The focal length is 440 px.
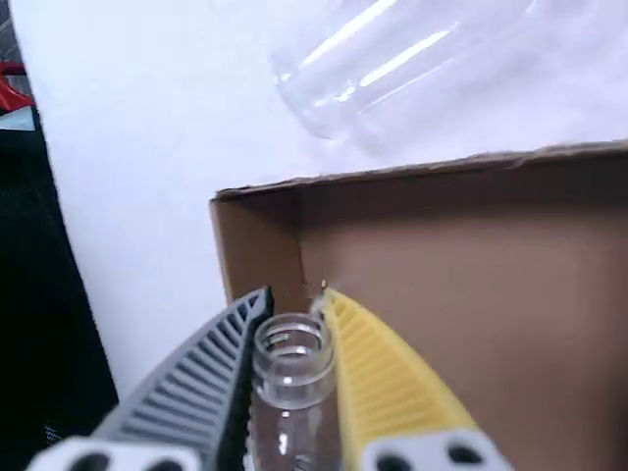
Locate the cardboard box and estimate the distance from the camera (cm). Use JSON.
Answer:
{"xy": [442, 266], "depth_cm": 18.0}

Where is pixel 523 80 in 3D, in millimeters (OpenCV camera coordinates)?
(75, -56, 160)

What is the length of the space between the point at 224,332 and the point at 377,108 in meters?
0.119

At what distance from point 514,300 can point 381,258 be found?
55mm

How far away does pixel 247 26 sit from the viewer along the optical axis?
214 millimetres

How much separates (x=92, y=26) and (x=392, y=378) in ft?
0.910

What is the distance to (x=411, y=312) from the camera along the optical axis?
0.190 meters

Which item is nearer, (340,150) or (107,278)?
(340,150)

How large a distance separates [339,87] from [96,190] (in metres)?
0.190

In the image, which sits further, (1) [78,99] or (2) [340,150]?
(1) [78,99]

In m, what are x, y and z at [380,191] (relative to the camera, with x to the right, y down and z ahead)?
(0.027, -0.019, 0.187)

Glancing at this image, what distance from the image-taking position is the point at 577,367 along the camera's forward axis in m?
0.162

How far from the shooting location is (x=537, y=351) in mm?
168

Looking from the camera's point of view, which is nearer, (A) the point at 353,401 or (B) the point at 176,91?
(A) the point at 353,401

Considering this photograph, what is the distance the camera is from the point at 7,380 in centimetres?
39.7

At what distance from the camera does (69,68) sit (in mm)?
287

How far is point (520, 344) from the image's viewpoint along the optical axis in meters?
0.171

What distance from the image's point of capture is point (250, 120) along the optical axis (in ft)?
0.731
